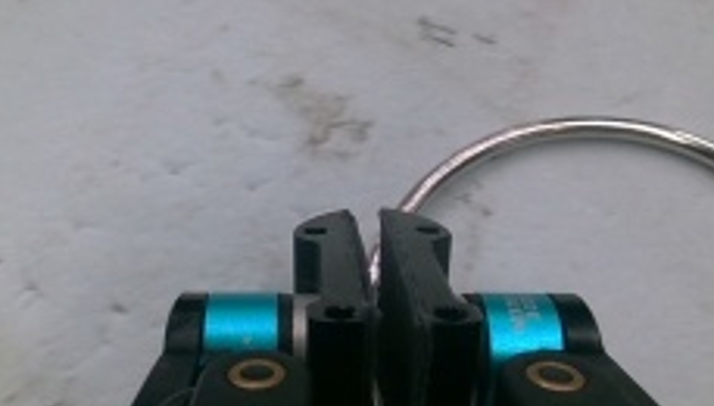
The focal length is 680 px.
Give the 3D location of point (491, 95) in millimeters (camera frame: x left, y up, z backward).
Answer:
(-26, 21, -136)

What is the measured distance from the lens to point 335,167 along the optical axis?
0.127 m

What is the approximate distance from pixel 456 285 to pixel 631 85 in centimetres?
5.6

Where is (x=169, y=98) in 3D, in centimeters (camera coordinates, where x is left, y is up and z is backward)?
(3.7, 2.1, -13.4)

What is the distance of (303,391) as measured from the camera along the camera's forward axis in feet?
0.221

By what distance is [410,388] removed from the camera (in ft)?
0.260

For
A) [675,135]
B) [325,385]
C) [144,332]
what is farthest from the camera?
[675,135]

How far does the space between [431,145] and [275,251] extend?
36mm

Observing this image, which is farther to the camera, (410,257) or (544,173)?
(544,173)

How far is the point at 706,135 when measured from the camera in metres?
0.133

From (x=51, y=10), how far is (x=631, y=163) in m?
0.121

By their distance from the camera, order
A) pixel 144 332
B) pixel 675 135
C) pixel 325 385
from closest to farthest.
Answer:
1. pixel 325 385
2. pixel 144 332
3. pixel 675 135

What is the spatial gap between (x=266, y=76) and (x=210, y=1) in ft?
0.077

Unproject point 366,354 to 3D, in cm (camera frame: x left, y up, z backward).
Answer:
(-0.1, -1.8, -7.8)

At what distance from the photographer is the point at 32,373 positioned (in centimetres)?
10.7

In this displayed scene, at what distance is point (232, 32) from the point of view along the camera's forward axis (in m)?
0.142

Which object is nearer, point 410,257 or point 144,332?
point 410,257

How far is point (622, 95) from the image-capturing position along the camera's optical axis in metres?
0.137

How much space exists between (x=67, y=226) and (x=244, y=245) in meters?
0.033

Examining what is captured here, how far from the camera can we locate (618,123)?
0.133 metres

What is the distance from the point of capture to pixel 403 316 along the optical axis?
8.2 centimetres

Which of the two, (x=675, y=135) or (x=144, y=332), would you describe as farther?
(x=675, y=135)

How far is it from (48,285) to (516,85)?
9.5 cm
